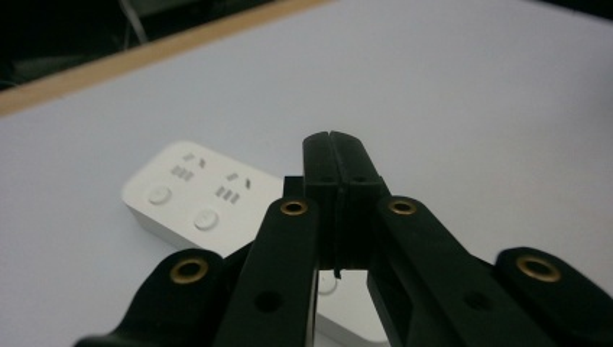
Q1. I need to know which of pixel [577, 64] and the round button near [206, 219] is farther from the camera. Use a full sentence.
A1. Out of pixel [577, 64] and the round button near [206, 219], the one further from the camera is pixel [577, 64].

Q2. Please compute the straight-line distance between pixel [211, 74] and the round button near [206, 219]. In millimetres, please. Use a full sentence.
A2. A straight line from pixel [211, 74] to the round button near [206, 219] would be 232 mm long.

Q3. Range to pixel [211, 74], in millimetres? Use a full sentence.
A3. Pixel [211, 74] appears at a camera distance of 372 mm.

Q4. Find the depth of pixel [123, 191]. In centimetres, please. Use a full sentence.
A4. Pixel [123, 191] is at a depth of 22.0 cm.

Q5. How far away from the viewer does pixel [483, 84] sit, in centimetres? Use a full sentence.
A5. The distance from the camera to pixel [483, 84] is 32.8 cm.

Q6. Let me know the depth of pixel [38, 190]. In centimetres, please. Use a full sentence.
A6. In camera coordinates, pixel [38, 190] has a depth of 26.9 cm.

